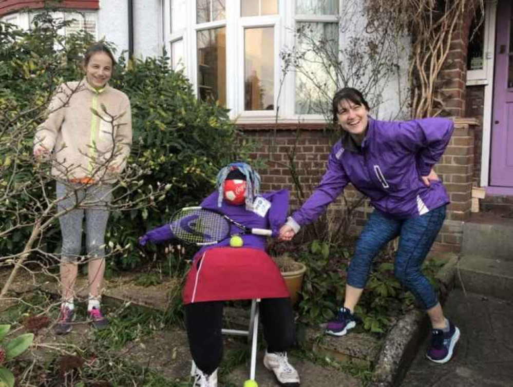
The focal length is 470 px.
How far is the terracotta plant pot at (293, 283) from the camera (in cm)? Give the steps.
Endpoints: (302, 263), (292, 303)
Real size ≈ 27.3 cm
Size in pixels = √((302 − 292)² + (303 − 263)²) = 41 px
Distance = focal length × real size / size in pixels = 470 × 27.3 / 41 = 313.0 cm
